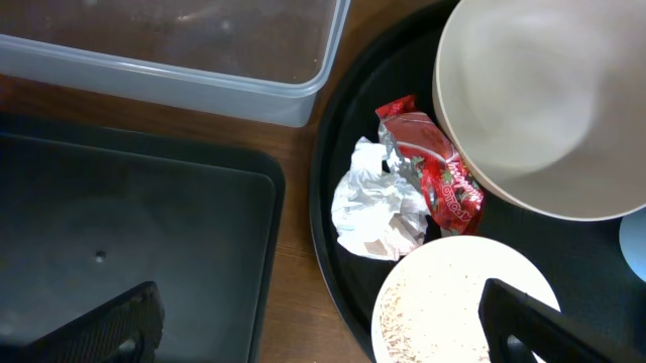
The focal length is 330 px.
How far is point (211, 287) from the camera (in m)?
0.250
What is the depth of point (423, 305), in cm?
22.7
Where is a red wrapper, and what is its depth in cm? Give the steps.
Location: (451, 191)
Opposite edges: (417, 174), (458, 153)
Size in pixels = sqrt((458 - 417)^2 + (174 - 153)^2) = 46 px
Real size ≈ 3.4 cm
Depth = focal length * real size / size in pixels = 330 * 3.4 / 46 = 24.4 cm
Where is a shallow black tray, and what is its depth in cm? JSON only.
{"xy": [570, 248], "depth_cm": 27.0}
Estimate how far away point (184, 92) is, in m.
0.229
